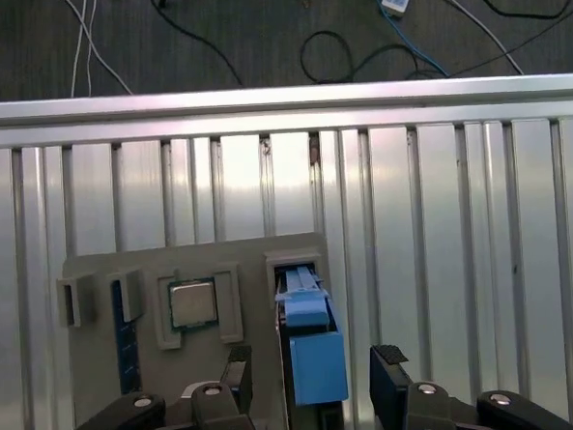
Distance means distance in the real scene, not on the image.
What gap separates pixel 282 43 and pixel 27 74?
2.548ft

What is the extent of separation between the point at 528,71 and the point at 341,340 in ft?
4.42

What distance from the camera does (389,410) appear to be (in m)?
0.12

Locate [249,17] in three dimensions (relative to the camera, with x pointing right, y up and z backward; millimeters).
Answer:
(-111, 597, -1151)

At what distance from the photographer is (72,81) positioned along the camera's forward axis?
1146 mm

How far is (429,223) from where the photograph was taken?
31.1cm

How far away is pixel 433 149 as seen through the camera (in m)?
0.31

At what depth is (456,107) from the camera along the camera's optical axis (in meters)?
0.31

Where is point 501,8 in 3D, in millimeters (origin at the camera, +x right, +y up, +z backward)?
(669, 642, -1172)

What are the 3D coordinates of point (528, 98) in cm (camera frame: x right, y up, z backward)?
(20.2, 9.8, -31.6)

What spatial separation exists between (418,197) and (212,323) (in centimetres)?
19.3

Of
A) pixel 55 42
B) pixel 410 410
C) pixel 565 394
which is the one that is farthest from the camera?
pixel 55 42

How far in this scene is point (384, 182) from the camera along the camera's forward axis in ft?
1.02

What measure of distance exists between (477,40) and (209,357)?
126.5 cm

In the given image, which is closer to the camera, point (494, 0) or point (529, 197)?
point (529, 197)

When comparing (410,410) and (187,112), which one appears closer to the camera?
(410,410)

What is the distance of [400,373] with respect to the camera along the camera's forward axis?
0.12 metres

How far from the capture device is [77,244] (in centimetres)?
30.6

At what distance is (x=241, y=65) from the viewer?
115.0 centimetres

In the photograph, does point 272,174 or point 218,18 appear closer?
point 272,174

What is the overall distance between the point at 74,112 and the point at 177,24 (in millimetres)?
990

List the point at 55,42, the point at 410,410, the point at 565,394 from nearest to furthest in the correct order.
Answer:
the point at 410,410 < the point at 565,394 < the point at 55,42

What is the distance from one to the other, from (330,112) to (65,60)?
1.16 m
